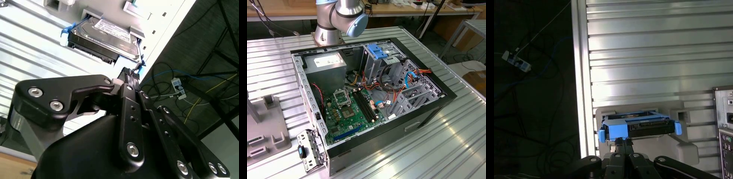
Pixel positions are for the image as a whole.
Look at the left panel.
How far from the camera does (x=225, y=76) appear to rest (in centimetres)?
125.8

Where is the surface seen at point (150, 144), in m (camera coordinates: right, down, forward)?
(0.018, 0.031, 0.082)

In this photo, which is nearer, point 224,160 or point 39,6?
point 39,6

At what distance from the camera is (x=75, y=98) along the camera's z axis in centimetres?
8.9

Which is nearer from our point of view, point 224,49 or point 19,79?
point 19,79

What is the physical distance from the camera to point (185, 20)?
1.044 m

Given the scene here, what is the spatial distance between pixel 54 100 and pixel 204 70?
137.8 cm

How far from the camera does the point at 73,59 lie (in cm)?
36.8

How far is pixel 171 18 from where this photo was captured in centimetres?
30.6

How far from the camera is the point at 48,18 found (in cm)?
31.6

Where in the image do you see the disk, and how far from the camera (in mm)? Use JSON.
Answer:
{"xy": [108, 35], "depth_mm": 218}

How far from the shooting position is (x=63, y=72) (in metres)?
0.390

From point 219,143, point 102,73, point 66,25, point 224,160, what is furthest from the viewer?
point 219,143

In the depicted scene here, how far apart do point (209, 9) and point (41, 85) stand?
4.114 ft

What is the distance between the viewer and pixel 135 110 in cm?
9.4

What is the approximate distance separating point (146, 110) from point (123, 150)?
4.9cm

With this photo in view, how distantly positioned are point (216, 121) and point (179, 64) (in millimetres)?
807

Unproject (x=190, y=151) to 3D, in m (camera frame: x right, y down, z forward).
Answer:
(0.046, 0.041, 0.095)
